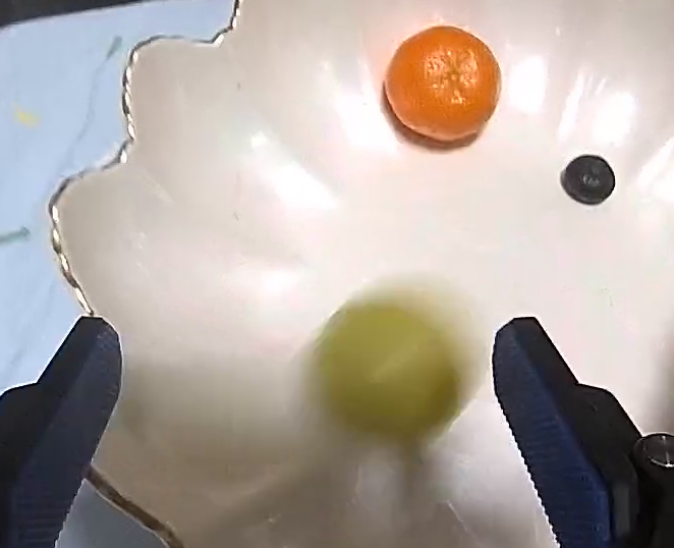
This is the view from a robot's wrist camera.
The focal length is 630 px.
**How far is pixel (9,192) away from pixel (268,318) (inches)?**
~5.0 inches

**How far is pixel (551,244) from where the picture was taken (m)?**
~0.236 metres

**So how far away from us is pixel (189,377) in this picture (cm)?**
~18.5 centimetres

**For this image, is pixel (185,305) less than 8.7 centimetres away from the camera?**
No

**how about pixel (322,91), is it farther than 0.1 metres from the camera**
Yes

